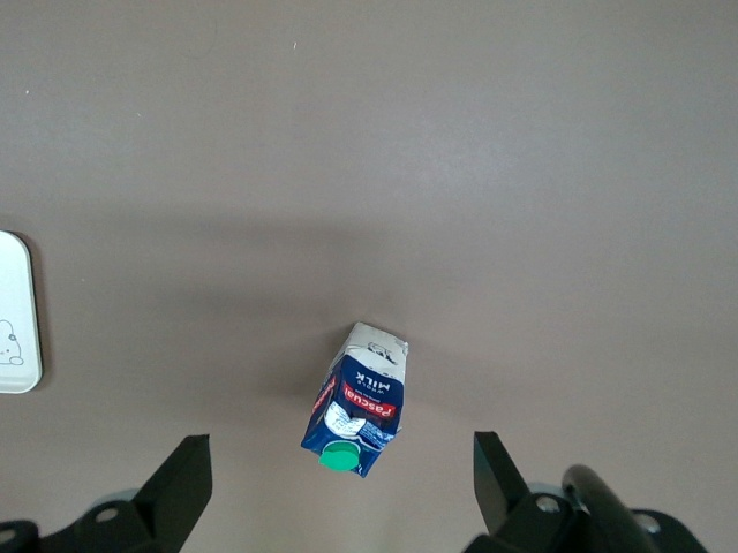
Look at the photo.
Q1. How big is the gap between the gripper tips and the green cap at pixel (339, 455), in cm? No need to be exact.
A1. roughly 25 cm

